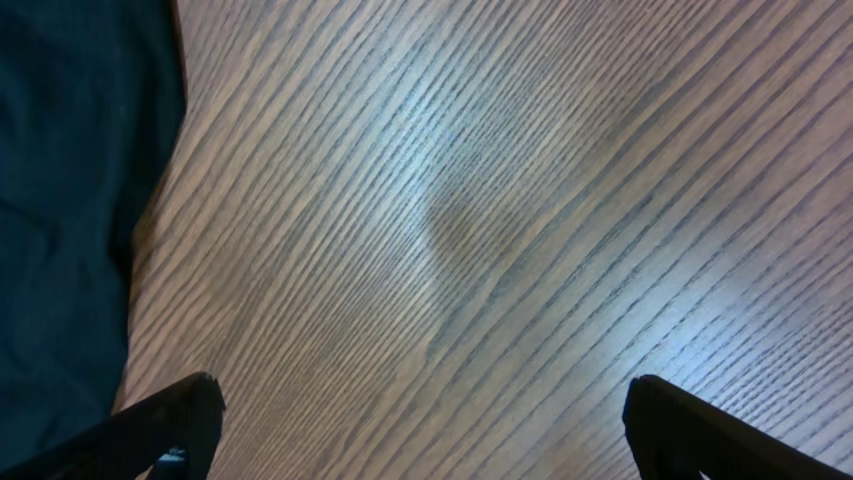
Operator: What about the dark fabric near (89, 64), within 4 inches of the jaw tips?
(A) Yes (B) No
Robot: B
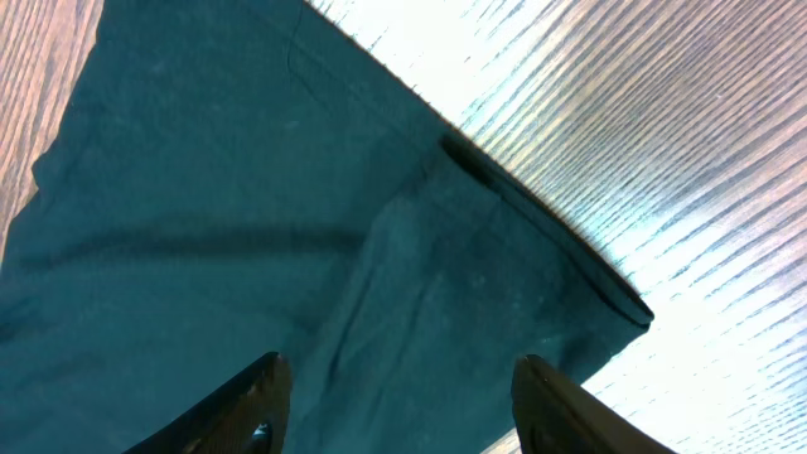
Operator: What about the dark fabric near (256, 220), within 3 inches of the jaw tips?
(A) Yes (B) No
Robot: B
